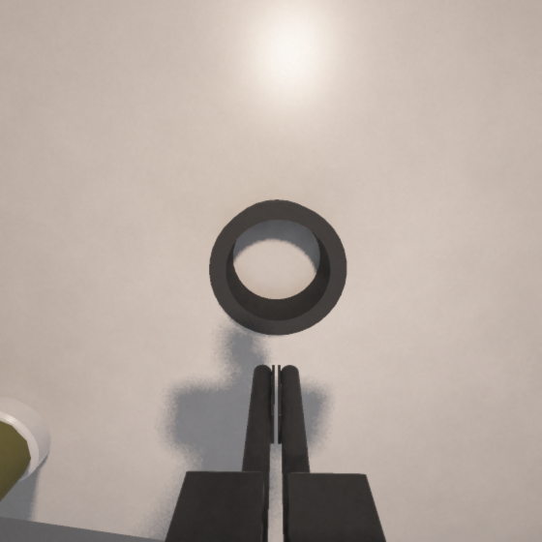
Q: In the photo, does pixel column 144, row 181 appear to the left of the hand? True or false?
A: True.
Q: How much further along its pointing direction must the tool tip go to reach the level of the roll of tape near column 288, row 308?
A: 13.4 cm.
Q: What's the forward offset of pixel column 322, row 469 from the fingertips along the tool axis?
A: 15.5 cm.
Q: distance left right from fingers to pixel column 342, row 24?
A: Right: 4.7 cm.
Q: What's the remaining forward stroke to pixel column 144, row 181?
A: 16.0 cm.
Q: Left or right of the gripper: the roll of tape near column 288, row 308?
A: Right.
